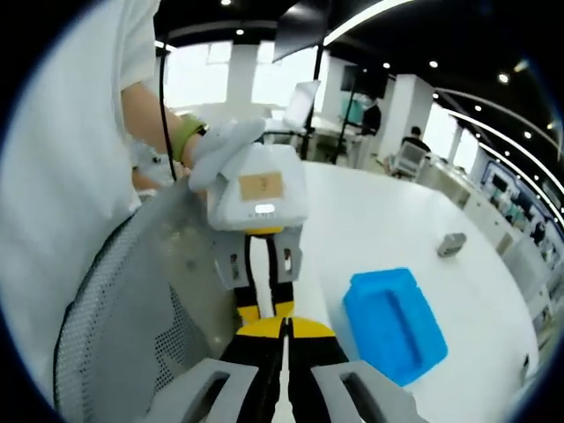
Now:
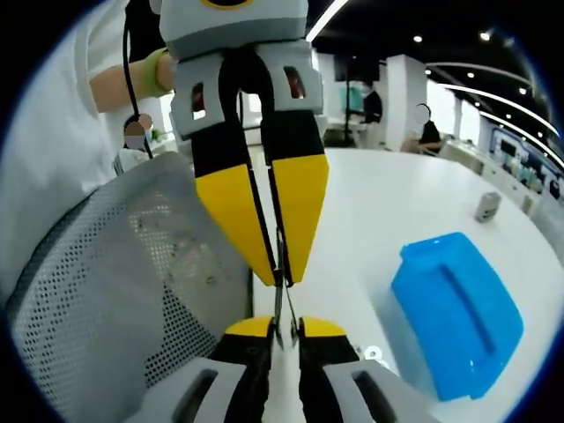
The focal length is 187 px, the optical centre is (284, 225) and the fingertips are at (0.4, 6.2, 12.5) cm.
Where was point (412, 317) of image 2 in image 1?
[354, 327]
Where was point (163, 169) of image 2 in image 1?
[183, 190]
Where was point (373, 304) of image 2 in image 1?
[328, 312]
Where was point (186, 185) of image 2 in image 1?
[200, 207]
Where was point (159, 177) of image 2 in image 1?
[181, 197]
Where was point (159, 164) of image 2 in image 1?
[180, 186]
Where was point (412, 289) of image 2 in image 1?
[359, 307]
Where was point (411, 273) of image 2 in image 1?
[356, 296]
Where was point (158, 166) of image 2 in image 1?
[179, 188]
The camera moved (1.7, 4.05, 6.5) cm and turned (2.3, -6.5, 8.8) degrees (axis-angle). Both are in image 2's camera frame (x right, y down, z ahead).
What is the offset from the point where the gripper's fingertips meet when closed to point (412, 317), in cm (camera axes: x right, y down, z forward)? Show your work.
Same point in image 1: (354, 327)
Lens distortion: too large to triangulate
Depth by eye ≈ 13.3 cm
Right of the camera ≈ 12.4 cm
Down from the camera ≈ 8.9 cm
From the fingertips = (right, down, depth) − fingertips = (12.4, 8.9, 13.3) − (0.4, 6.2, 12.5) = (12.0, 2.7, 0.8) cm
Is that point where the fingertips would close? no
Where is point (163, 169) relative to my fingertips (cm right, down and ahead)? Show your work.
Same point in image 1: (183, 190)
Lens distortion: too large to triangulate
Depth by eye ≈ 14.9 cm
Right of the camera ≈ -11.8 cm
Down from the camera ≈ -5.5 cm
From the fingertips = (right, down, depth) − fingertips = (-11.8, -5.5, 14.9) − (0.4, 6.2, 12.5) = (-12.2, -11.7, 2.4) cm
Is that point where the fingertips would close? no
